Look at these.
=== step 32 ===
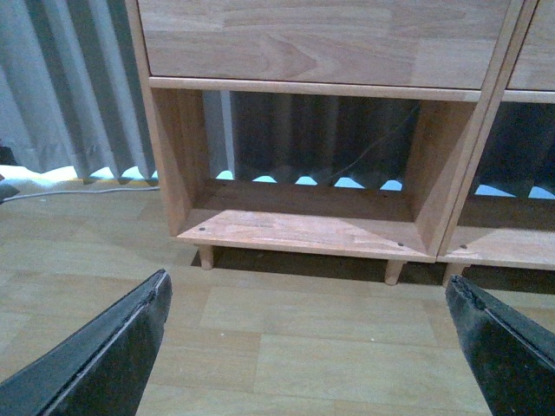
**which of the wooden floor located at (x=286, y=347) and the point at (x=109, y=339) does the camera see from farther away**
The wooden floor located at (x=286, y=347)

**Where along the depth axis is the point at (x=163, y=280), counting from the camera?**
0.096 m

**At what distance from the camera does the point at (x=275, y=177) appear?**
0.955 m

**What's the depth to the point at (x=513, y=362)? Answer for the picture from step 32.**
0.077 m

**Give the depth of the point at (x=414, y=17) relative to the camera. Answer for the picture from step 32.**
0.495 m

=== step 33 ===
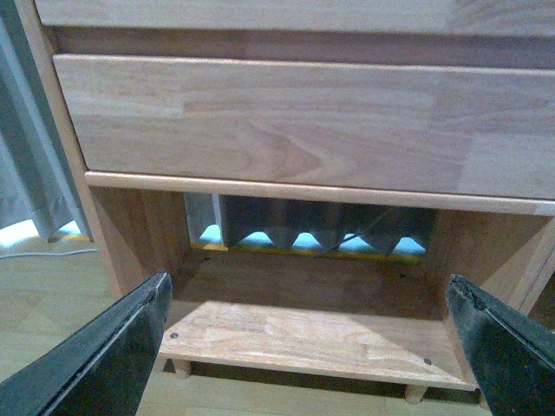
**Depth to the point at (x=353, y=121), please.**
0.352 m

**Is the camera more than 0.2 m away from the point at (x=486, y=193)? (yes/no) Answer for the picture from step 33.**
Yes

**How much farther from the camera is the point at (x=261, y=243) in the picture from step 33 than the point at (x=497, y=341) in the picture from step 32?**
0.836 m

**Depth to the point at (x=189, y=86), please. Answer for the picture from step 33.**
0.351 m

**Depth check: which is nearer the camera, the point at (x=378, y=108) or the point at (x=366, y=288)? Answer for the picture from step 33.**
The point at (x=378, y=108)

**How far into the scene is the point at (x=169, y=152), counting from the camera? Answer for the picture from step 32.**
0.719 m

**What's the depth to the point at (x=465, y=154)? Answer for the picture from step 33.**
0.359 m

